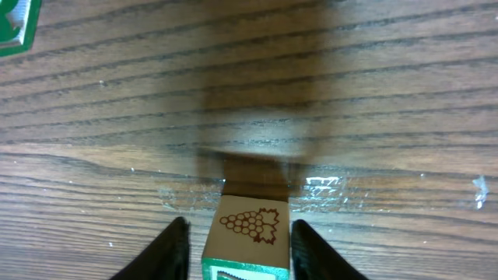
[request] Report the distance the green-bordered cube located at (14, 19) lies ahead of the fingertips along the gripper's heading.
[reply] 1.2 centimetres
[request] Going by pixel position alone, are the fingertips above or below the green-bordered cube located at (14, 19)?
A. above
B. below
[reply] B
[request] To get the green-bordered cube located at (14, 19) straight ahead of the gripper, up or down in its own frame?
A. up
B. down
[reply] A
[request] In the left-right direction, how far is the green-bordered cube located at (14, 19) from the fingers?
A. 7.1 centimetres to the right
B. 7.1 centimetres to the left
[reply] B
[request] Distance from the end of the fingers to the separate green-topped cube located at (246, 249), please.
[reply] 1.0 centimetres
